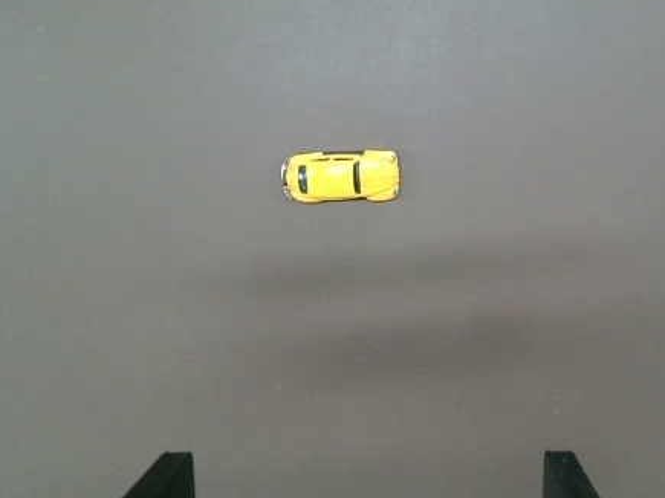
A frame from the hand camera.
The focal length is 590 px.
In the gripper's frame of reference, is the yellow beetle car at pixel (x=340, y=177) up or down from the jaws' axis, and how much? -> You'd move 3.3 inches up.
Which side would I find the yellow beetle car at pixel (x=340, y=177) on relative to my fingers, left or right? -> Should be left.
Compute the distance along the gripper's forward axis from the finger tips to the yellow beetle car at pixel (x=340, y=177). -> 15.1 inches from the fingertips.
